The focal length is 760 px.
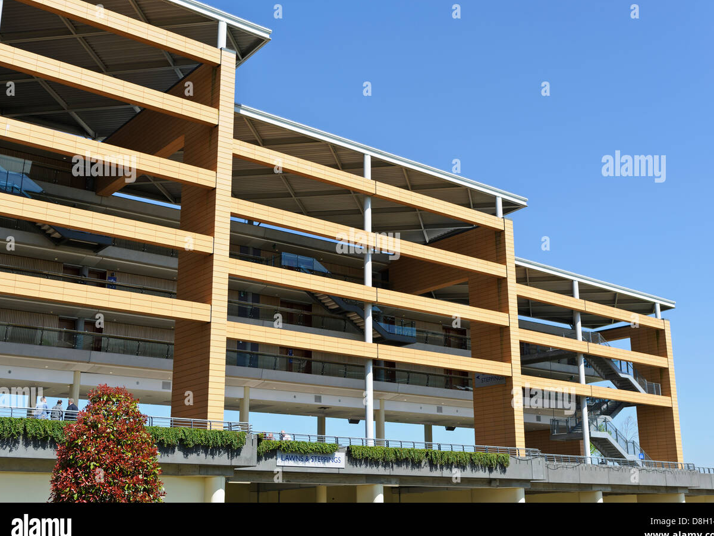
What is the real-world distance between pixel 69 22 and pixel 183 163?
8.52m

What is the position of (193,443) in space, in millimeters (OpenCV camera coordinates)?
(-6499, 6975, 30468)

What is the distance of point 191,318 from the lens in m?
34.8

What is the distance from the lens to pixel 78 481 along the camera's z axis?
22071 millimetres

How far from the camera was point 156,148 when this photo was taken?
134 feet

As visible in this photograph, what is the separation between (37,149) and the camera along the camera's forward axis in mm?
44305

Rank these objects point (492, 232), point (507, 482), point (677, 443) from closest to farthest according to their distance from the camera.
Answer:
point (507, 482), point (492, 232), point (677, 443)

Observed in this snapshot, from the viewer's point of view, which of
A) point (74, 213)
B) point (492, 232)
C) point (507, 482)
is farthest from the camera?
point (492, 232)

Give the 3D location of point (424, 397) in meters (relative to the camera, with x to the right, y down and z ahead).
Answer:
(4.99, 9.50, 56.17)

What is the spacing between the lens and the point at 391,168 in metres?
47.7

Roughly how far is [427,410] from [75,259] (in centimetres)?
2725

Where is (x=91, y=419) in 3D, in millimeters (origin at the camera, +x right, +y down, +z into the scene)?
(-7801, 4435, 22546)

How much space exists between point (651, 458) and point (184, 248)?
4521 centimetres

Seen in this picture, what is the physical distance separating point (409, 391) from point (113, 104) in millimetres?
27464

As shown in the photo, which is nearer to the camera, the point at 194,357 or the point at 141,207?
the point at 194,357

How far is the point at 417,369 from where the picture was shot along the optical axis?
58.3 m

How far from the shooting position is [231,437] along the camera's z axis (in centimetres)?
3161

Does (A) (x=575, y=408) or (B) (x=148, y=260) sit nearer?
(B) (x=148, y=260)

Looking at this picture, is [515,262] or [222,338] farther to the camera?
[515,262]

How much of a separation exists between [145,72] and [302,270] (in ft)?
52.0

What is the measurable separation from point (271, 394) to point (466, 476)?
585 inches

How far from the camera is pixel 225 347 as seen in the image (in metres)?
34.9

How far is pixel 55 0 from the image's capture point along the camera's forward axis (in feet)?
109
